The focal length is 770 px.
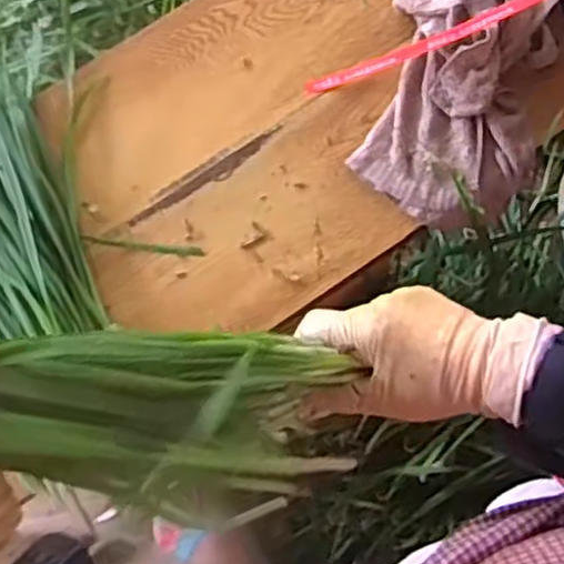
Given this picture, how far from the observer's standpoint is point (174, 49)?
2.326 feet

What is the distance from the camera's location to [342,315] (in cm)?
47.1

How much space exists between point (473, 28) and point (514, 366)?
323mm

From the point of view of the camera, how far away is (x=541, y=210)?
86.6 cm

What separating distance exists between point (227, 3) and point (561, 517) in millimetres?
522

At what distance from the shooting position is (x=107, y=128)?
712mm

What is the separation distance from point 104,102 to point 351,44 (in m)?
0.228

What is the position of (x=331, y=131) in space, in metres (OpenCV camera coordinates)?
(0.045, -0.134, 0.675)

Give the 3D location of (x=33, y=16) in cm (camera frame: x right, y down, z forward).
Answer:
(-30.4, -33.3, 98.4)

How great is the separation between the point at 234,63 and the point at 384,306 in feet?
1.089

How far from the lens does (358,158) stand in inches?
26.04

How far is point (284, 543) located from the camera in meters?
0.848

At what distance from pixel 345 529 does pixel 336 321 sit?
379 millimetres

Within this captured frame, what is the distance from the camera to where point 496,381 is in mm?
431

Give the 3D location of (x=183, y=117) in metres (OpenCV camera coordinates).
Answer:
(-0.086, -0.150, 0.704)

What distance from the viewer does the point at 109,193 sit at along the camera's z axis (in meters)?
0.704

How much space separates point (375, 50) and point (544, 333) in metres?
0.342

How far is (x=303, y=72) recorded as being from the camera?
0.686 metres
